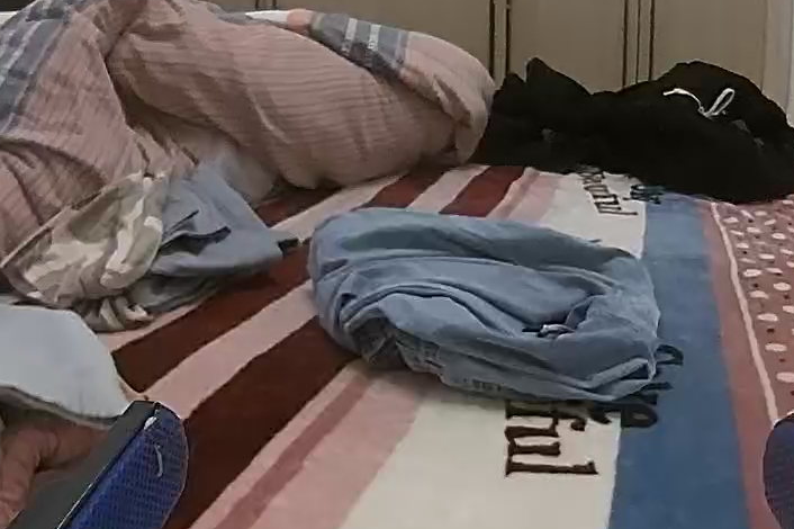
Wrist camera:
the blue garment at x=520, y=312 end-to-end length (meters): 0.285
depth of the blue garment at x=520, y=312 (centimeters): 54.0
